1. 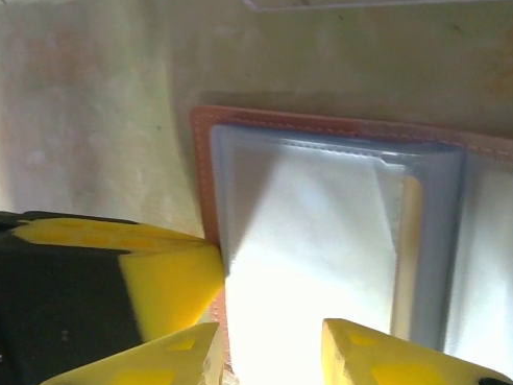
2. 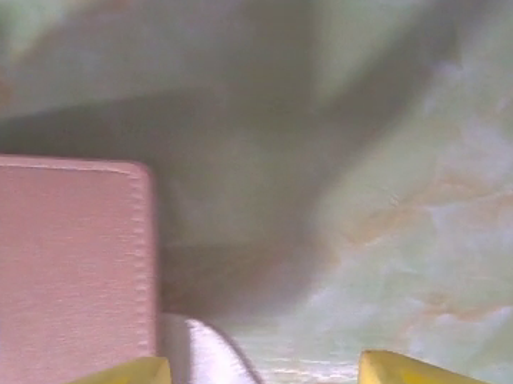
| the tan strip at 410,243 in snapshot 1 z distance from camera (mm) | 84 |
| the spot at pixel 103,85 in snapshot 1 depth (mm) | 171 |
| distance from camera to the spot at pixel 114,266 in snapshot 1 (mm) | 109 |
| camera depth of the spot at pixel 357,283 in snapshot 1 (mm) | 97 |
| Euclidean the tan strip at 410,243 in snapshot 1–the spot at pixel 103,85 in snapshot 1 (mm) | 141 |
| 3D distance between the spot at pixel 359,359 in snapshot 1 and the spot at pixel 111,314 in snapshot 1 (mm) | 70 |
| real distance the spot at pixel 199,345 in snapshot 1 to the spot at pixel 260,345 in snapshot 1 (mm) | 60 |
